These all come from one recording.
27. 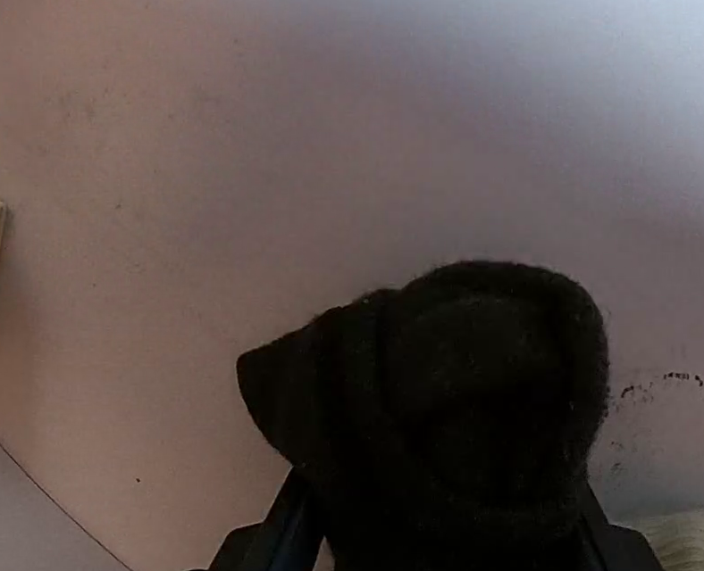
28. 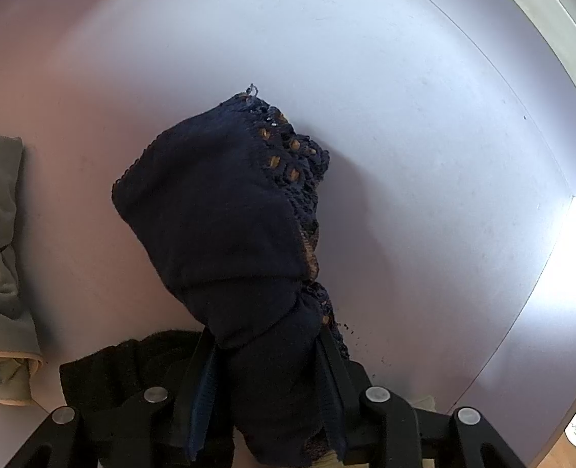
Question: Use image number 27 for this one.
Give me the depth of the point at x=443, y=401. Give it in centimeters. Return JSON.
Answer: {"value_cm": 9.1}

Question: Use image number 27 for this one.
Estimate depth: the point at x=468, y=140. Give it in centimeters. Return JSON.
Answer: {"value_cm": 12.8}

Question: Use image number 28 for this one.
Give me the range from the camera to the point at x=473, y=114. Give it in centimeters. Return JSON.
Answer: {"value_cm": 15.0}

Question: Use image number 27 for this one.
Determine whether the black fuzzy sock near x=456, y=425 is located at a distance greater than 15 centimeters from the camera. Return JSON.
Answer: {"value": false}

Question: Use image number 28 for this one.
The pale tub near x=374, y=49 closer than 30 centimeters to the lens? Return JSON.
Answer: {"value": true}

